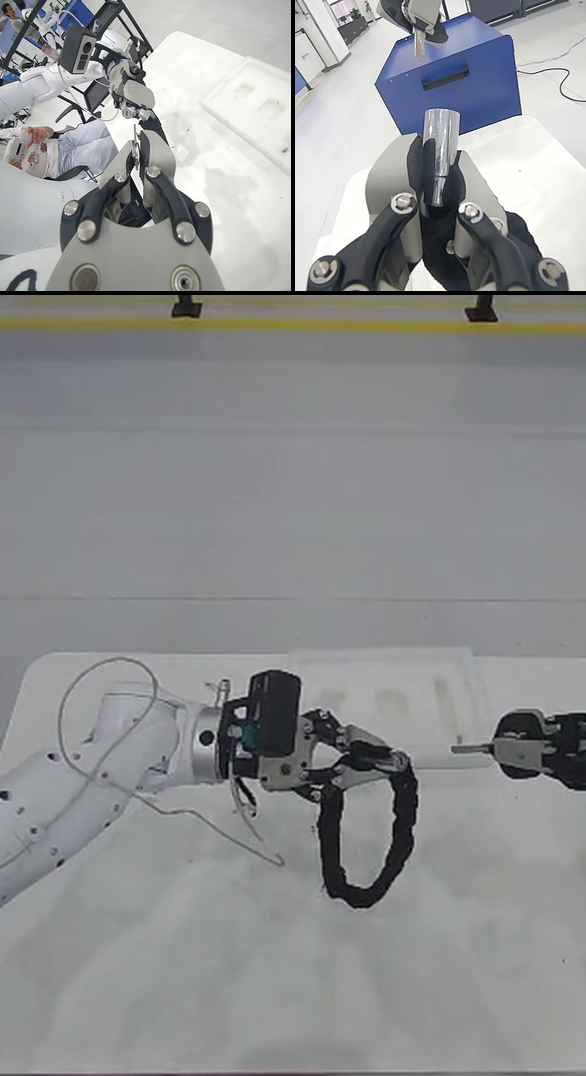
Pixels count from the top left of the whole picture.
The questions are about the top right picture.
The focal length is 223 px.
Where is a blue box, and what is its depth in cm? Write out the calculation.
Location: (479, 92)
Opposite edges: (382, 100), (513, 57)
Size in pixels = sqrt((513 - 382)^2 + (100 - 57)^2) = 138 px
True size ≈ 40.5 cm
Depth = focal length * true size / size in pixels = 223 * 40.5 / 138 = 65.4 cm
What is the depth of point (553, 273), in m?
0.07
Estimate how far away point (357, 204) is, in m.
0.60
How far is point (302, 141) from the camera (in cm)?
280.0
